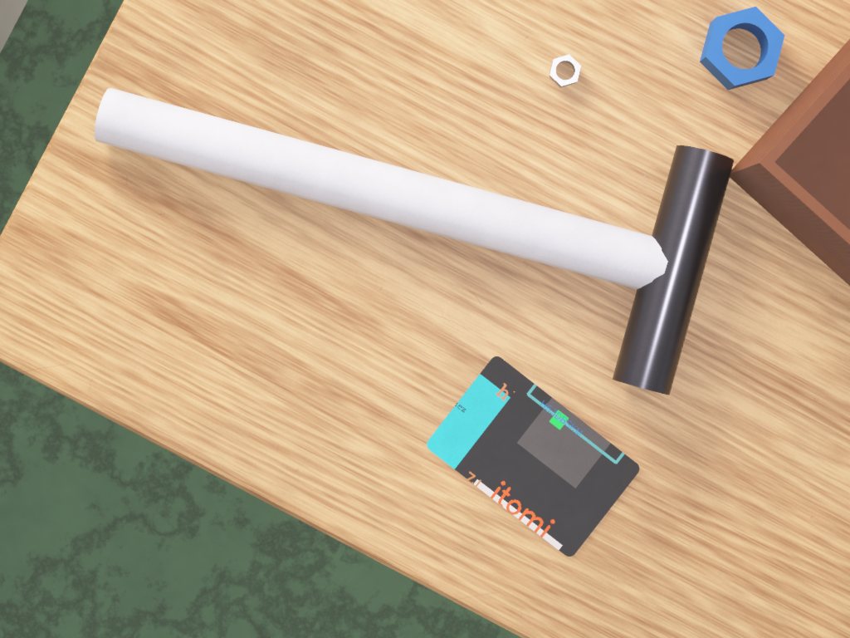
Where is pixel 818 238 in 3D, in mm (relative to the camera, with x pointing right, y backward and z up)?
(173, -738, 35)

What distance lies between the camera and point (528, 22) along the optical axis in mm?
773

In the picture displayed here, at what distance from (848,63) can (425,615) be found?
0.908 meters

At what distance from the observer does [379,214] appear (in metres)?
0.755

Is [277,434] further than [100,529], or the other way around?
[100,529]

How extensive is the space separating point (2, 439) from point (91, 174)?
78.4 cm

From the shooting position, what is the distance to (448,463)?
2.545 feet

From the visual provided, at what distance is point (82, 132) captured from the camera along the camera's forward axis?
77.4 centimetres

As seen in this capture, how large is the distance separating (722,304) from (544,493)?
12.0 cm

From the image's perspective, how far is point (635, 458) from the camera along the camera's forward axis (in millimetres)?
777

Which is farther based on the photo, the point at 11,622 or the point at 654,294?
the point at 11,622

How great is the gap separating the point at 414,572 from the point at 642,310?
0.161 meters

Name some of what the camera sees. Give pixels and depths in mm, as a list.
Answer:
- card (533, 456): 776 mm

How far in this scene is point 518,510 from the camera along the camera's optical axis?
776 millimetres

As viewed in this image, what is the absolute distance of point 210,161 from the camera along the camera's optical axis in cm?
75.1

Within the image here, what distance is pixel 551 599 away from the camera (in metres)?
0.778

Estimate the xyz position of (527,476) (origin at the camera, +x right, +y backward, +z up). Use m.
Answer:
(0.047, -0.776, -0.073)

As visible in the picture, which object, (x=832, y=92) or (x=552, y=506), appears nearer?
(x=832, y=92)
